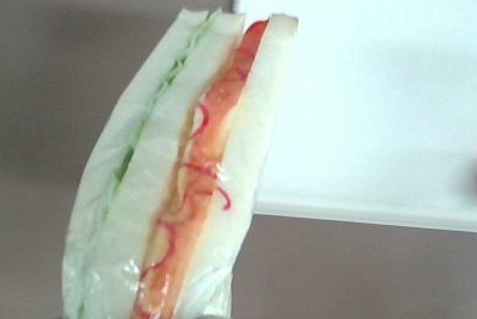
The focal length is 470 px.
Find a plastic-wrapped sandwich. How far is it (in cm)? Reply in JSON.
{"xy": [160, 220], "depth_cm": 11.6}
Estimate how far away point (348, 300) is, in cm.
50.6
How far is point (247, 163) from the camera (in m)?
0.13
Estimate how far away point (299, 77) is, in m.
0.42
